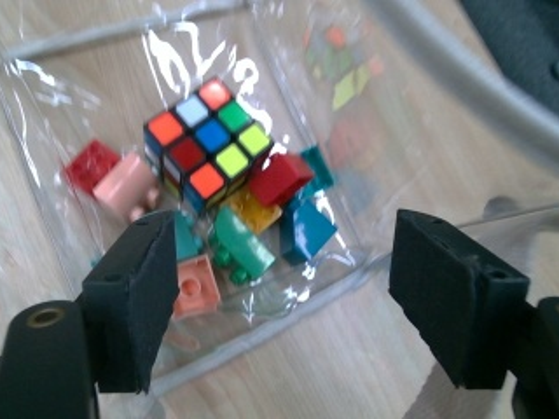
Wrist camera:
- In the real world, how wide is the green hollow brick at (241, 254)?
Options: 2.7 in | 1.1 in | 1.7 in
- 1.1 in
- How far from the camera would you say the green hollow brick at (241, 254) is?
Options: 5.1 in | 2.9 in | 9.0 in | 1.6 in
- 9.0 in
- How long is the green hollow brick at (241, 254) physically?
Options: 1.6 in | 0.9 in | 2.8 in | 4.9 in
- 1.6 in
